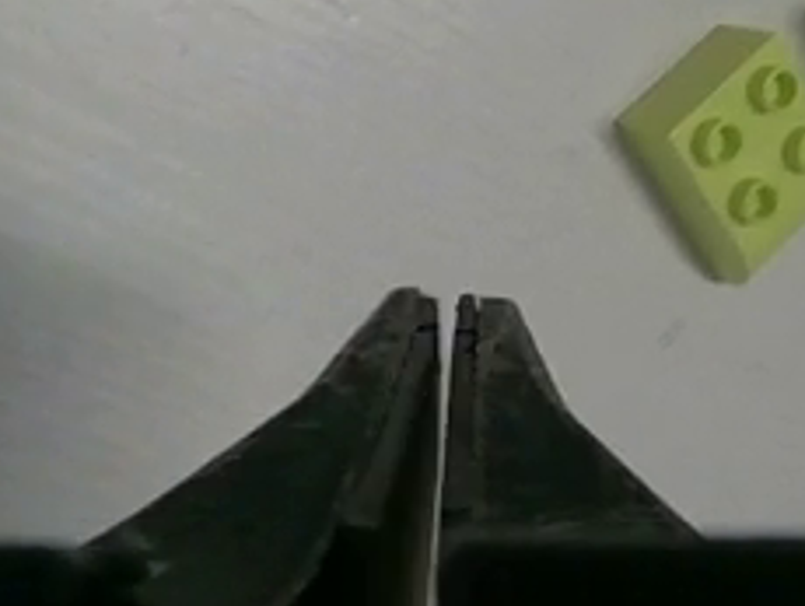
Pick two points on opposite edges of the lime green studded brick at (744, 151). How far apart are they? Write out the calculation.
Real size: about 4.2 cm
Edge pixels: (683, 59), (796, 228)
Size in pixels = sqrt((796 - 683)^2 + (228 - 59)^2) = 203 px
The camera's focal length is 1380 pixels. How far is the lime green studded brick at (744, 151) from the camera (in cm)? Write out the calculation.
Depth = focal length * real size / size in pixels = 1380 * 4.2 / 203 = 28.6 cm
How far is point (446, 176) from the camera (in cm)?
26.5
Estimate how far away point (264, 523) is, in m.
0.084
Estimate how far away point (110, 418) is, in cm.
24.3
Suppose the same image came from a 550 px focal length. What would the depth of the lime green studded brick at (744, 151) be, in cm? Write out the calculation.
Depth = focal length * real size / size in pixels = 550 * 4.2 / 203 = 11.4 cm
